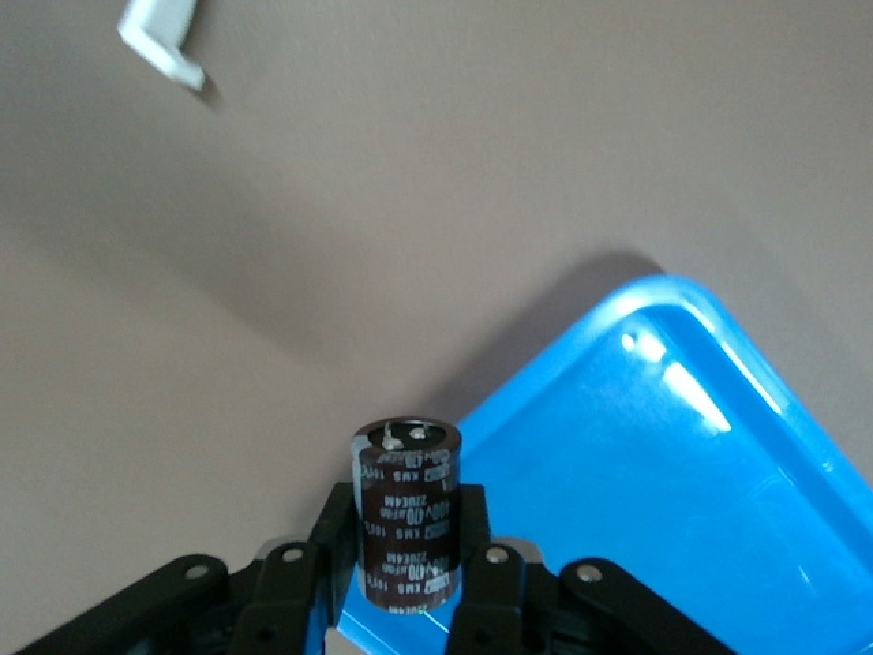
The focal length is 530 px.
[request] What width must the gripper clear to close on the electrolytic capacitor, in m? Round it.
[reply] I'd put it at 0.03 meters.
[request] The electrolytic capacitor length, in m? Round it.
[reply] It comes to about 0.05 meters.
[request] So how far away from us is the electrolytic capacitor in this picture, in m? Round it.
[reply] It's about 0.13 meters away.
